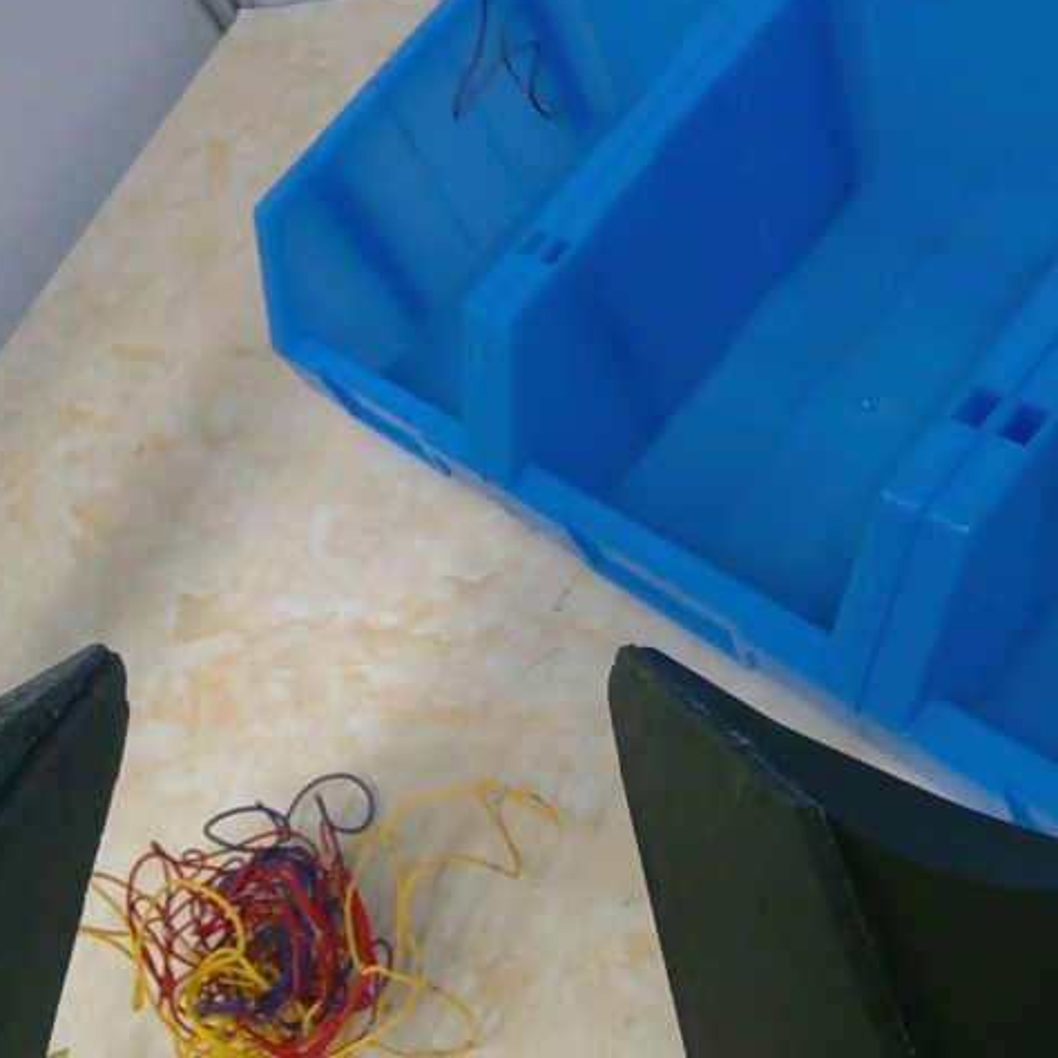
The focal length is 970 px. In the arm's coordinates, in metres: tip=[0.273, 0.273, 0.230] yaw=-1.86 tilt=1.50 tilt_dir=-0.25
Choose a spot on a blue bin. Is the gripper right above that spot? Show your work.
Blue bin: at (657, 277)
Where the gripper would land: (695, 946)
Offset right in the image ≈ 0.042 m (as if seen from straight overhead; perspective puts the point's pixel left of the landing spot)
Offset up in the image ≈ 0.210 m
Image right, in the arm's axes = (cos(yaw), sin(yaw)) = (cos(-1.86), sin(-1.86)) = (-0.285, -0.958)
Image up, in the arm's axes = (-sin(yaw), cos(yaw)) = (0.958, -0.285)
Move = offset right · image right + offset up · image up = 0.042 · (-0.285, -0.958) + 0.210 · (0.958, -0.285) = (0.189, -0.100) m
New position = tip + move = (0.273, 0.273) + (0.189, -0.100) = (0.462, 0.173) m
Distance to move = √(0.189² + (-0.100)²) = 0.214 m
Lined up (within 0.02 m)? 0.214 ≥ 0.02, so no
